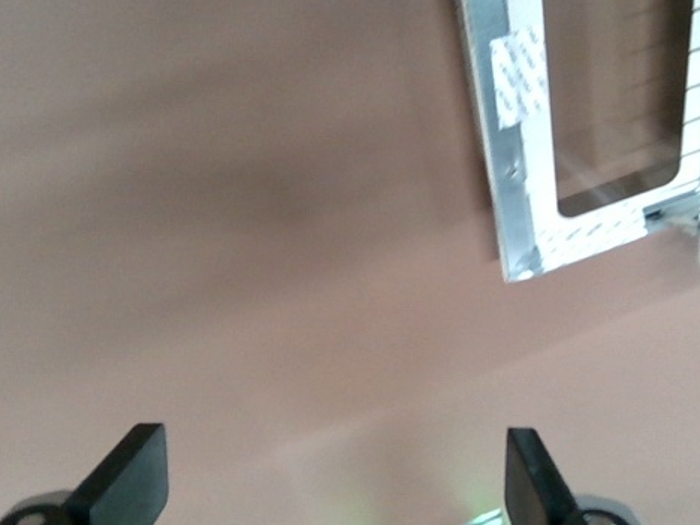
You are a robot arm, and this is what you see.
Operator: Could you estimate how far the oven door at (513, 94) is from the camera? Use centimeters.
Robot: Somewhere near 30.2 cm.
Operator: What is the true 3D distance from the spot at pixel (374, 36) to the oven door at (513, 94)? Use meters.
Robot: About 0.082 m, straight-line.
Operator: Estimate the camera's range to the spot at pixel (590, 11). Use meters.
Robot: Maybe 0.325 m.
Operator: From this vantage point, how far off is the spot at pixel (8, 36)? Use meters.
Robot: Estimated at 0.269 m.
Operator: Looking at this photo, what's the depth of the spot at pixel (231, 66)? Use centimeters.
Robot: It's about 29.8 cm away.
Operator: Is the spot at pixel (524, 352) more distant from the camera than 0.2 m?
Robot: yes
